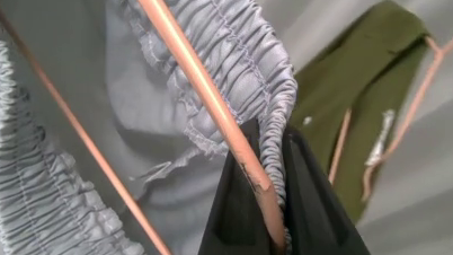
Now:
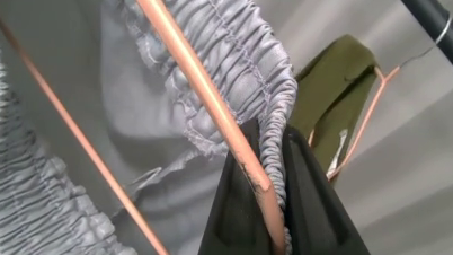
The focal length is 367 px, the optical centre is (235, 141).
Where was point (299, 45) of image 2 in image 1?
[330, 18]
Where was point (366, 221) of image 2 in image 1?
[397, 206]
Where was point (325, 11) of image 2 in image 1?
out of view
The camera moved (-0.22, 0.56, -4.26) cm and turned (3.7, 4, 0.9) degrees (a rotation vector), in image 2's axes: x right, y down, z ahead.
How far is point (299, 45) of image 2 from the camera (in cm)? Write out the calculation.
Match in image 1: (330, 18)
Lens distortion: small
With the camera's turn undone = (330, 18) rotated by (-3.7, -4, -0.9) degrees = (300, 44)
Parallax in x = 300 - 299 = 1 px, too small to triangulate
Estimated depth ≈ 128.4 cm
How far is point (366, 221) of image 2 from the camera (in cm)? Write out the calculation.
Match in image 1: (397, 206)
Lens distortion: small
With the camera's turn undone = (397, 206) rotated by (-3.7, -4, -0.9) degrees = (370, 226)
Parallax in y = 226 - 221 = 5 px, too small to triangulate
Estimated depth ≈ 115.9 cm
